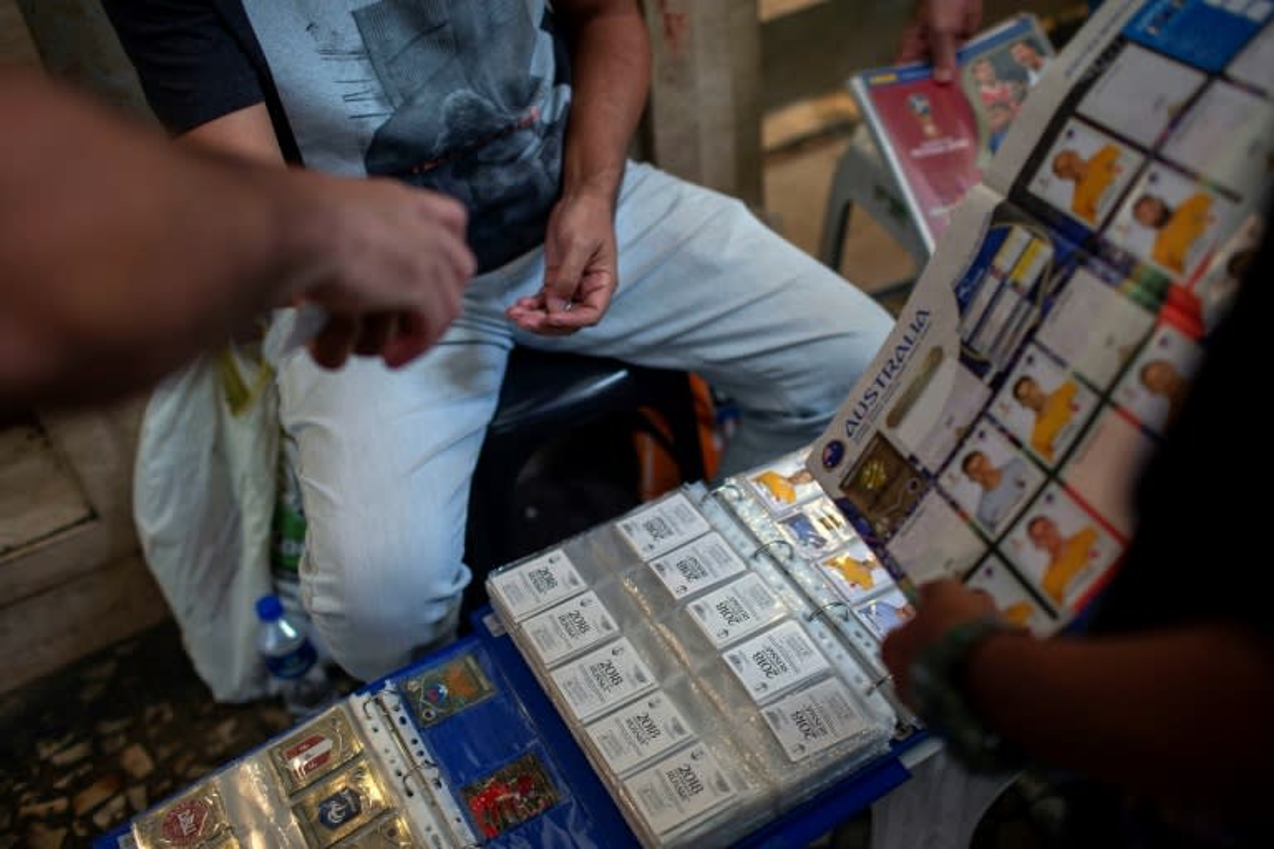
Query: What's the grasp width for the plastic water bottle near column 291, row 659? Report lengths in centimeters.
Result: 5.9
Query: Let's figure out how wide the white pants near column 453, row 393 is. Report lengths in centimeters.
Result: 33.7
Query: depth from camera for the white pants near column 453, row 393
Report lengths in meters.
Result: 1.440
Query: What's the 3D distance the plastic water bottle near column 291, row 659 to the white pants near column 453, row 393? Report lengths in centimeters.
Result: 45.2
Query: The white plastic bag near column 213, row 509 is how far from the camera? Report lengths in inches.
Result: 65.5
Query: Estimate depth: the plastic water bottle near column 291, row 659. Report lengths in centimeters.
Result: 166.6
